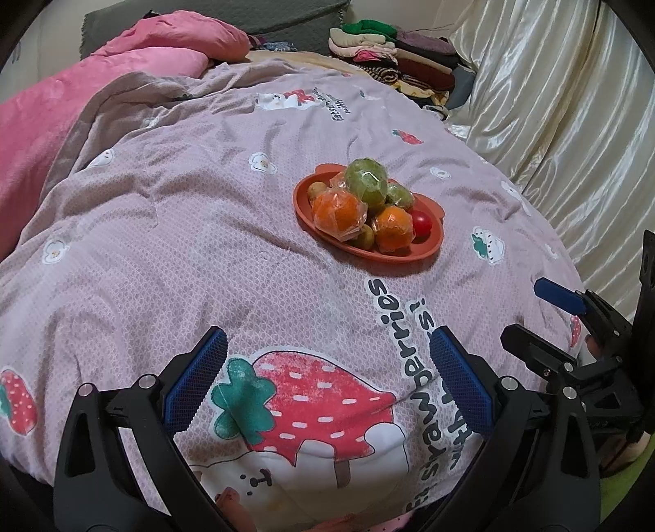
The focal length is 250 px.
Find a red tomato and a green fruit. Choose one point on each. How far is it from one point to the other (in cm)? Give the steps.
Red tomato: pixel (421, 222), depth: about 24.3 cm
Green fruit: pixel (364, 174), depth: about 21.5 cm
Gap in the image plane: about 7.3 cm
Depth gap = 24.3 - 21.5 = 2.8 cm
Distance = sqrt(gap in the image plane^2 + depth gap^2) = sqrt(7.3^2 + 2.8^2) = 7.8 cm
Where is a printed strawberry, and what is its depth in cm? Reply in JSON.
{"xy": [410, 139], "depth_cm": 43.0}
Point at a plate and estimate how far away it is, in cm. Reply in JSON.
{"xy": [303, 207], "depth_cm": 23.7}
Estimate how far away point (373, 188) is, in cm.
21.2
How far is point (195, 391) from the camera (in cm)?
7.6
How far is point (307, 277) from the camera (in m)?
0.198
